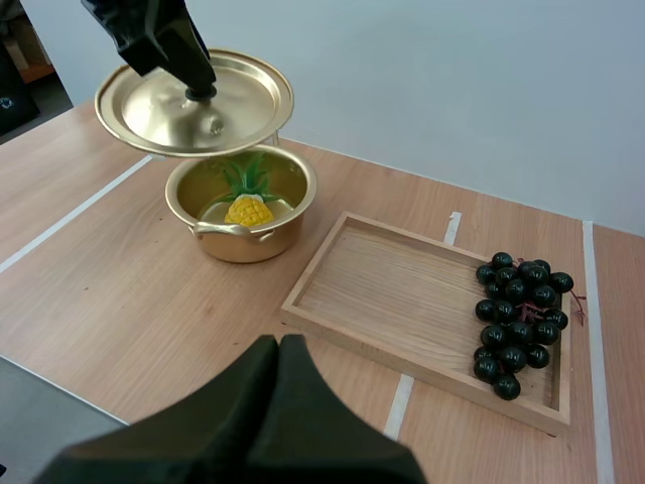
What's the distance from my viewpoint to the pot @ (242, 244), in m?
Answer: 0.40 meters
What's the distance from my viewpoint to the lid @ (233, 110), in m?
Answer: 0.35 meters
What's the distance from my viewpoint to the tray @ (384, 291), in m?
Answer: 0.41 meters
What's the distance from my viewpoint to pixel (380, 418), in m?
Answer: 0.33 meters
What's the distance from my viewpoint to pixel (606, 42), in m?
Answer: 0.39 meters
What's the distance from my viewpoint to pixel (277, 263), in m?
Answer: 0.45 meters
